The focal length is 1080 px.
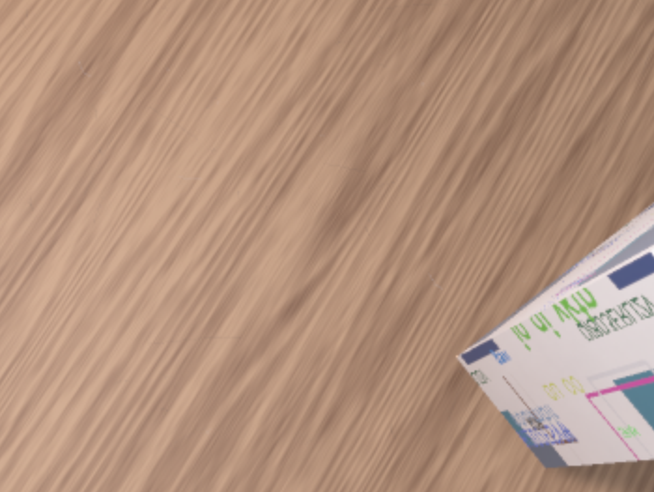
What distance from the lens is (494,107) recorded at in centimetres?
53.1

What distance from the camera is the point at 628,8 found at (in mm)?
551

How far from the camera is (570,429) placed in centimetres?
43.2

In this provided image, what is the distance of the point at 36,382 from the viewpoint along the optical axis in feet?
1.57

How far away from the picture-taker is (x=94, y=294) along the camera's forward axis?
0.49 meters

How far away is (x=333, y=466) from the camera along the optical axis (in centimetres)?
48.5

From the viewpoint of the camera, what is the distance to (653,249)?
0.29 meters

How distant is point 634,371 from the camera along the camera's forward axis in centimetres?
34.7
